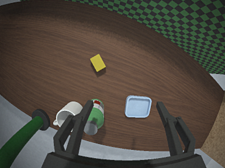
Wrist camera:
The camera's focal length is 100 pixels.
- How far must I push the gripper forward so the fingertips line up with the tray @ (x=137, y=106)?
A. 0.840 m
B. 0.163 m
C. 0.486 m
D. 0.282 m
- B
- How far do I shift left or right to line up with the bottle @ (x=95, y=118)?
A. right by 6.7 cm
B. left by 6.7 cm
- B
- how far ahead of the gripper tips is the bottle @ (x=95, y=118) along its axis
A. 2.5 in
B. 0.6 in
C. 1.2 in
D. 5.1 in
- C
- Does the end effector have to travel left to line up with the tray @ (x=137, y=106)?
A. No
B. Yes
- A
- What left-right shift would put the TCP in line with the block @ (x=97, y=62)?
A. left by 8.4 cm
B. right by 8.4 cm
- A
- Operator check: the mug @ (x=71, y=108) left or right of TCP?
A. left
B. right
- A
